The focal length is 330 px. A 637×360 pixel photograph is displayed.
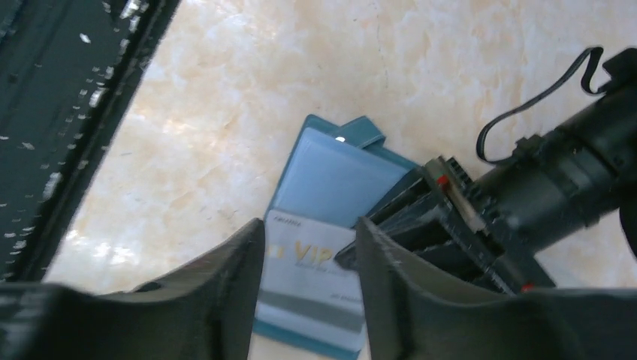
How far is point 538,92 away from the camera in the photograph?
0.924 ft

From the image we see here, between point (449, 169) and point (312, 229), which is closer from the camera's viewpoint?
point (449, 169)

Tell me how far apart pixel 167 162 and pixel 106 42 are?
0.090 m

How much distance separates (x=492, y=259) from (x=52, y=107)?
286 mm

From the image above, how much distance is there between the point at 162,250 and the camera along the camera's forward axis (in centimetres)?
21.8

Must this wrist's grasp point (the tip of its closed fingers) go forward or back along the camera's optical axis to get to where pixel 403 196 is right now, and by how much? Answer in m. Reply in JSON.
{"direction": "forward", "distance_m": 0.066}

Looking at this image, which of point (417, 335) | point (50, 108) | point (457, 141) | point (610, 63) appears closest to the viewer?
point (417, 335)

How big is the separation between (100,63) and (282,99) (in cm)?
12.3

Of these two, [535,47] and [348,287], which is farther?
[535,47]

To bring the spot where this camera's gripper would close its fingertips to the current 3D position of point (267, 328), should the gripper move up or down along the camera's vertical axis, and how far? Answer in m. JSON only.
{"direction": "down", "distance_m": 0.078}

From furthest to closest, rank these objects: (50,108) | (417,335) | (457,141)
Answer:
(457,141) → (50,108) → (417,335)

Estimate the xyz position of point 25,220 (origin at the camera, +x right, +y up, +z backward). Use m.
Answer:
(-0.185, -0.024, -0.202)

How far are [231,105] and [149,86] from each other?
0.183ft

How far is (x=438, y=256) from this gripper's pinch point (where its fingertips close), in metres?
0.095

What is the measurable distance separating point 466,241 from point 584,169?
7.1 cm

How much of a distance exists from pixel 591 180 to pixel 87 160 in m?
0.299

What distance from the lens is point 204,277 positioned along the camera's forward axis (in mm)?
82

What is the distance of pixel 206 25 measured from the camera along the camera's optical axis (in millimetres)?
230

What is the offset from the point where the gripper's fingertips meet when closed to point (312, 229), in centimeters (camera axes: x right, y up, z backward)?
(0.0, -1.3, -7.9)

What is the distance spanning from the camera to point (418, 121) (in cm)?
25.8

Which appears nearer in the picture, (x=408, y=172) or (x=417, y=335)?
(x=417, y=335)

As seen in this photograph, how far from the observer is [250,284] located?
0.113 meters

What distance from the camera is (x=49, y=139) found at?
8.11 inches

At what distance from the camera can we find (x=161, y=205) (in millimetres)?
219

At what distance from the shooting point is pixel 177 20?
0.226 meters

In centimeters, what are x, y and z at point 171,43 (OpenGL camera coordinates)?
(-10.3, 9.7, -22.5)

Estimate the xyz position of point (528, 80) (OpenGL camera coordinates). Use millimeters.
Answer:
(183, 89, -280)
